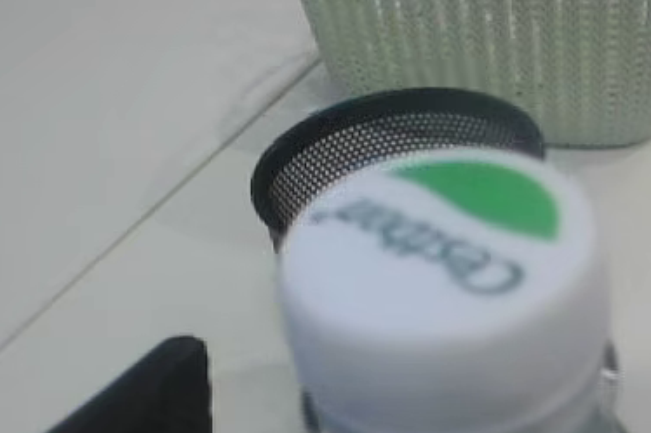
The gripper-frame move from the fingertips to the bottle is 3 millimeters right, 37 millimeters up and 35 millimeters back.
